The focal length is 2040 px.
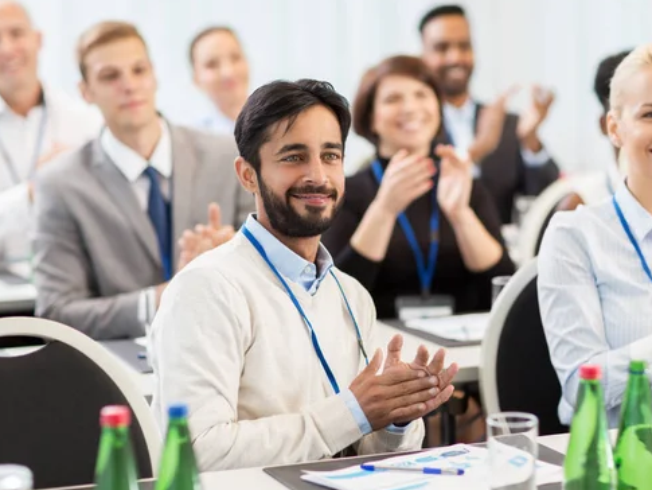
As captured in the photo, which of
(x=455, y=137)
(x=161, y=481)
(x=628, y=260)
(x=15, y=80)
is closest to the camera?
(x=161, y=481)

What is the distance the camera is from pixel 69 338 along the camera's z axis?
332cm

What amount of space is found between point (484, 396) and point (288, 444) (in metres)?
1.09

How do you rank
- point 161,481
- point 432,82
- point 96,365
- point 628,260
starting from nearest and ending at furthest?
point 161,481 → point 96,365 → point 628,260 → point 432,82

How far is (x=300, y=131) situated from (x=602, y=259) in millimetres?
854

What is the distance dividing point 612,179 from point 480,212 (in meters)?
0.57

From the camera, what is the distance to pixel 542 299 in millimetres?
4239

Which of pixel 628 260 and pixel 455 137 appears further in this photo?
pixel 455 137

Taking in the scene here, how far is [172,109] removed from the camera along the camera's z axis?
10.5 m

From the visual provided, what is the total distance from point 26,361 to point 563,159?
8670 millimetres

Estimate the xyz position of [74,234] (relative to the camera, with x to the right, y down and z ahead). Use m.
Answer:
(-0.70, -0.03, 5.68)

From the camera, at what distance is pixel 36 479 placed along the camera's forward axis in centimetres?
317

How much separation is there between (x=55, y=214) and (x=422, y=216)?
1304mm

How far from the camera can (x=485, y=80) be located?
12.1 meters

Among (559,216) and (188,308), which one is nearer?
(188,308)

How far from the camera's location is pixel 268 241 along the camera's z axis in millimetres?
3710

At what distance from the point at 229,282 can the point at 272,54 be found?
742cm

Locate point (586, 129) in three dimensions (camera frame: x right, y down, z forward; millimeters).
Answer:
(1485, -654, 11598)

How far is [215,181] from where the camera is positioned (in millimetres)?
6041

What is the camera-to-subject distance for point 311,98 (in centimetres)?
370

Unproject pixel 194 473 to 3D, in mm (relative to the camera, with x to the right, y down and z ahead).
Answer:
(-144, 250, 2238)

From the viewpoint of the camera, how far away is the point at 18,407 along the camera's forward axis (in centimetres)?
322
